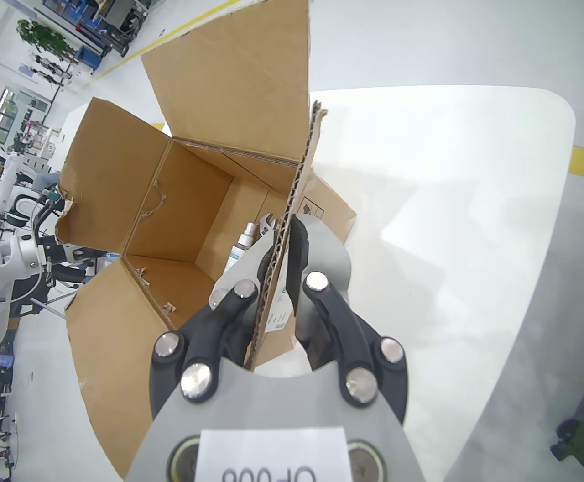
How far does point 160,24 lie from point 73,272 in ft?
11.985

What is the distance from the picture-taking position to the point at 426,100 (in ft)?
1.031

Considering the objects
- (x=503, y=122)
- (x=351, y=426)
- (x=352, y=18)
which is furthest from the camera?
(x=352, y=18)

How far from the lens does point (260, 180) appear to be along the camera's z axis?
1.239ft

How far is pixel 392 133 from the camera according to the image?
1.093ft

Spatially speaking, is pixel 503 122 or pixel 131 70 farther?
pixel 131 70

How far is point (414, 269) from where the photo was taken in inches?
10.94

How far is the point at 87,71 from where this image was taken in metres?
4.114

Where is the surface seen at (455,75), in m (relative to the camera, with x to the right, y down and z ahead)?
(0.774, -0.711, 0.904)

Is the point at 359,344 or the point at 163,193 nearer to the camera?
the point at 359,344

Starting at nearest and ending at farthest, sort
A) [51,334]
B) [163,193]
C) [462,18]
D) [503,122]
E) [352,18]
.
[503,122] < [163,193] < [462,18] < [352,18] < [51,334]

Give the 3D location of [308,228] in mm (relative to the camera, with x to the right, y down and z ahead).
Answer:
(11, -2, 108)

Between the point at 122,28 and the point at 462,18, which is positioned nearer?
the point at 462,18

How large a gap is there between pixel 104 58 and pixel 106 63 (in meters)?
0.325

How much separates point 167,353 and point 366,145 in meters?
0.378

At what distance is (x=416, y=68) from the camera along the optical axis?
1.004 m

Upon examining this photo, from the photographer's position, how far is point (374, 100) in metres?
0.360

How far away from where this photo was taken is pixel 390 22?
113.5cm

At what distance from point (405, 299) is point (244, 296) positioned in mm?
266

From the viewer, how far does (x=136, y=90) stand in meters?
2.761

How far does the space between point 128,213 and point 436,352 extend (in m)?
0.497

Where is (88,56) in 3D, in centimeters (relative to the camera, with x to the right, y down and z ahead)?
(-384.3, -346.8, 386.7)

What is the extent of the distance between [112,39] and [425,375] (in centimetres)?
574.1
